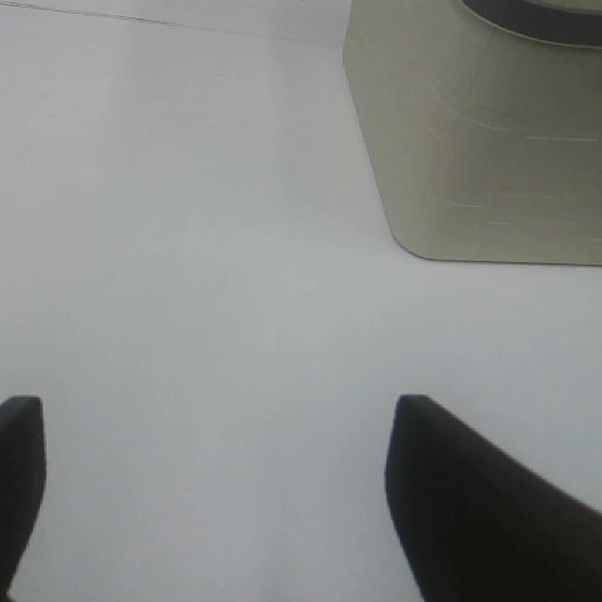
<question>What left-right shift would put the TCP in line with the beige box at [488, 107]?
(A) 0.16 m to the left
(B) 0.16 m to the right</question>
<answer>B</answer>
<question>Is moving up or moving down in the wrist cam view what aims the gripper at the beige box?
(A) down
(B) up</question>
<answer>B</answer>
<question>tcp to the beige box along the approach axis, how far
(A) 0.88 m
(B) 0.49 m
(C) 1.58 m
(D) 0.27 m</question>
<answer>D</answer>
